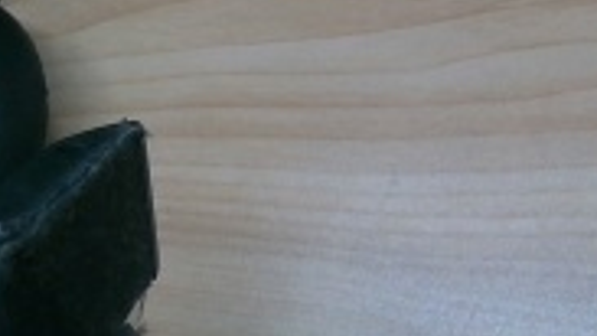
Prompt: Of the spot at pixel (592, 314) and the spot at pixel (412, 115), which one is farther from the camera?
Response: spot at pixel (412, 115)

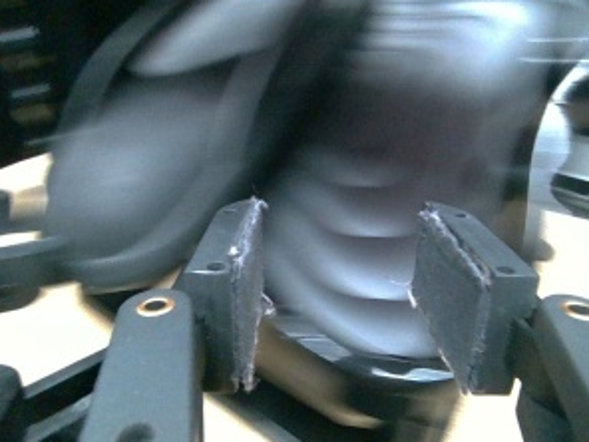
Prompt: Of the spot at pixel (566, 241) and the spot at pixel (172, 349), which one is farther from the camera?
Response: spot at pixel (566, 241)

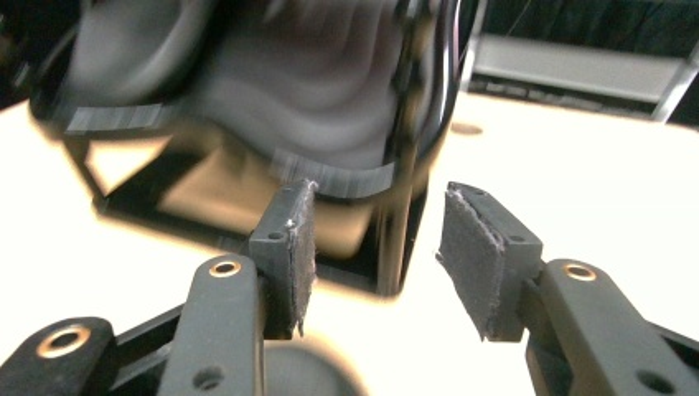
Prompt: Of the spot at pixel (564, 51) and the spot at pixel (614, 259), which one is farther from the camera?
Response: spot at pixel (564, 51)

